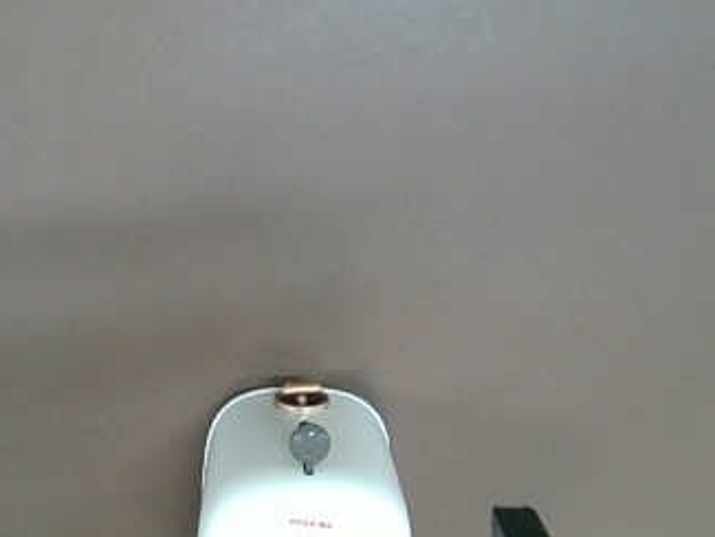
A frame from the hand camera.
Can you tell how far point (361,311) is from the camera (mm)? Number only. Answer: 641
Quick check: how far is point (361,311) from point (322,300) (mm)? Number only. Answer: 31
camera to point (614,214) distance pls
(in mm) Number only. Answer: 641
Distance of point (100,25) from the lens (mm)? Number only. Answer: 579
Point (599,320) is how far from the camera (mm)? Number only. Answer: 658
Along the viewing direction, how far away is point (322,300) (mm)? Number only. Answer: 637
